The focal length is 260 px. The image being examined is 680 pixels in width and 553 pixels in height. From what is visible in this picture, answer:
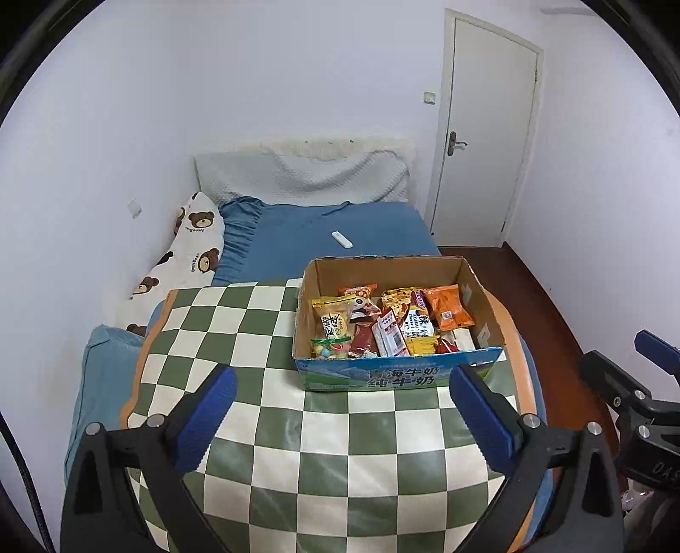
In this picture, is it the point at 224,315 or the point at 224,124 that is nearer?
the point at 224,315

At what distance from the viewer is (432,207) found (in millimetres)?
1906

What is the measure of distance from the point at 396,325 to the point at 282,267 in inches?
34.58

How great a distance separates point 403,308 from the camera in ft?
1.691

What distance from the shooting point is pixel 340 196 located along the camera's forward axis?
1673 millimetres

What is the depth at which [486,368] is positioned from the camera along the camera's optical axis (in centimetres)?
37.9

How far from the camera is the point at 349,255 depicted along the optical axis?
1.304 metres

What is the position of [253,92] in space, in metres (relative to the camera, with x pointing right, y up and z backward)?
(-0.561, 1.214, -1.220)

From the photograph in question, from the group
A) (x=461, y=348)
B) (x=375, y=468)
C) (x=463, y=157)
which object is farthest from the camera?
(x=463, y=157)

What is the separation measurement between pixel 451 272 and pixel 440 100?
4.928 ft

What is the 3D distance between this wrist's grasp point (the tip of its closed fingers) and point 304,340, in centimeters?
31.0

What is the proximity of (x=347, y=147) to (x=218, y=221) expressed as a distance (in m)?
0.928

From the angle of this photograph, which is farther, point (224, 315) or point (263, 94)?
point (263, 94)

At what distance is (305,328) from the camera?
44.8cm

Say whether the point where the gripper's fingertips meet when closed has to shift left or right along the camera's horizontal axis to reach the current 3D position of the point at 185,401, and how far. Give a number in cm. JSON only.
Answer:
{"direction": "left", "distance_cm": 5.6}

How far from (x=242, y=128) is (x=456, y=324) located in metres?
1.668

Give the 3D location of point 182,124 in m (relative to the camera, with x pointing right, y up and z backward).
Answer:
(-1.017, 1.035, -1.180)

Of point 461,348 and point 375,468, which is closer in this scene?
point 375,468

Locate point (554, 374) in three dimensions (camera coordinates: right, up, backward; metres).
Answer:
(1.383, -0.562, -1.226)

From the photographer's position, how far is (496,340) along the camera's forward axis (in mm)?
380

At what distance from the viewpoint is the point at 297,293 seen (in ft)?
1.958

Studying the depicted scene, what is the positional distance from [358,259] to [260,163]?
1.351 m

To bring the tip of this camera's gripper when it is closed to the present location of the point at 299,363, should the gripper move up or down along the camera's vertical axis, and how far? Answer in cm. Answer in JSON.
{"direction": "down", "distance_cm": 7.2}

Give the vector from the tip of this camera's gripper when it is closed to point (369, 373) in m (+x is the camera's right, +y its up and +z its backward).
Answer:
(0.039, -0.092, -0.246)

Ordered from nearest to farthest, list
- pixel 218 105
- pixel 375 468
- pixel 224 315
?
1. pixel 375 468
2. pixel 224 315
3. pixel 218 105

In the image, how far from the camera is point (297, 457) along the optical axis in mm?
353

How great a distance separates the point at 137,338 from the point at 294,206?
1.244m
